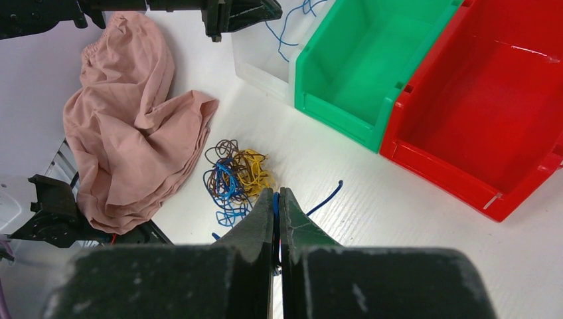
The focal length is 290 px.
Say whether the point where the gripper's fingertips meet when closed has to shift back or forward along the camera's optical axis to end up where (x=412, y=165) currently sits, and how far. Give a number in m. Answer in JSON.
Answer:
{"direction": "forward", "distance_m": 0.128}

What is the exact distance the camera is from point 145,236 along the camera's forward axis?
46.5cm

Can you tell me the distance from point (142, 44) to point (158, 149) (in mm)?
242

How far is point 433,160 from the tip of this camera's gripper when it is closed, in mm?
180

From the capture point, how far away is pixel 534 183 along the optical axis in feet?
0.678

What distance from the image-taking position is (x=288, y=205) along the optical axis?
4.52 inches

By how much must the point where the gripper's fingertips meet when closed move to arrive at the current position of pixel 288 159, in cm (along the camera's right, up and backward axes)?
(1.3, 1.8, -23.3)

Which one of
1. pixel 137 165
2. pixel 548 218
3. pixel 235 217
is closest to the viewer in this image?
pixel 548 218

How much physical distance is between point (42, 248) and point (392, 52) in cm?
77.0

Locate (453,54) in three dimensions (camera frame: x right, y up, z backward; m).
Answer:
(0.165, 0.101, -0.272)

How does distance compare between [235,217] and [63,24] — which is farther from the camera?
[63,24]

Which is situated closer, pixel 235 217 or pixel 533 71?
pixel 533 71

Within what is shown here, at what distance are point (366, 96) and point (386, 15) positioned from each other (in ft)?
0.354

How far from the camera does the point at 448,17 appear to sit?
10.01 inches

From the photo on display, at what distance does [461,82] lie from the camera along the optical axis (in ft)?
1.002

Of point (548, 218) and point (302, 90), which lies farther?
point (302, 90)

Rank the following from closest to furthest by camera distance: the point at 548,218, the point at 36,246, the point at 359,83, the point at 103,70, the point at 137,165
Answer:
the point at 548,218 < the point at 359,83 < the point at 137,165 < the point at 103,70 < the point at 36,246

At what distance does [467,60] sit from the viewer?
306 mm

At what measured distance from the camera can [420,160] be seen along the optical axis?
268 mm

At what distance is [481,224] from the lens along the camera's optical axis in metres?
0.269

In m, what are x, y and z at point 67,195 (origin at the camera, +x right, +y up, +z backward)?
(-0.323, -0.053, -0.432)

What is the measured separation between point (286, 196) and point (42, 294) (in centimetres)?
69.5

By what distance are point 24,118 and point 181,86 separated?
38.0cm

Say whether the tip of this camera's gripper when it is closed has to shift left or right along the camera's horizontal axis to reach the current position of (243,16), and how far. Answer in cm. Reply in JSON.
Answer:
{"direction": "left", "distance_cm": 4.1}

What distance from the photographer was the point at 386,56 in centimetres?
35.3

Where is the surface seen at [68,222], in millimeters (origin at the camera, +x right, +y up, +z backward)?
(-308, -91, -415)

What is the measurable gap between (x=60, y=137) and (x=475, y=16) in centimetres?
82.1
